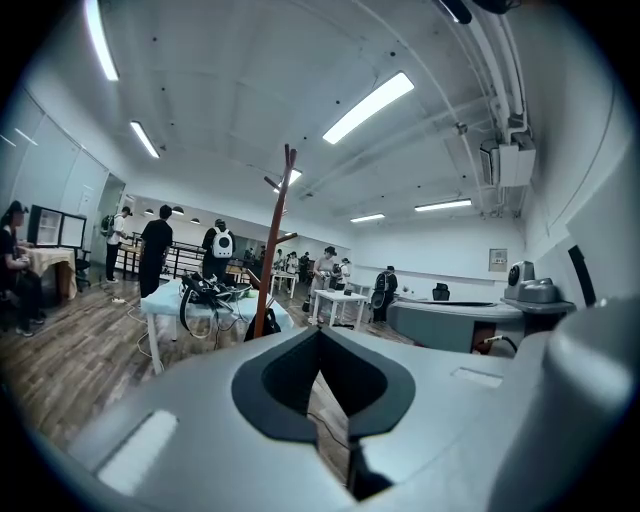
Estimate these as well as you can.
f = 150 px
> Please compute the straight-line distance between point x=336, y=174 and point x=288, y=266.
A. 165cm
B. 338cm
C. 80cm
B
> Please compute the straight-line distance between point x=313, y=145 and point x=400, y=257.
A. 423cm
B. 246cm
A
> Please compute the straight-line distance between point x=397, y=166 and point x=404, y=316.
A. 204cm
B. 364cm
B
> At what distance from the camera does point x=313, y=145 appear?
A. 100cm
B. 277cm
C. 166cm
B
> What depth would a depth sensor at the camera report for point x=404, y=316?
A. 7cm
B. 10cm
B
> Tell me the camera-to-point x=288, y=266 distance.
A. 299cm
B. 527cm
B
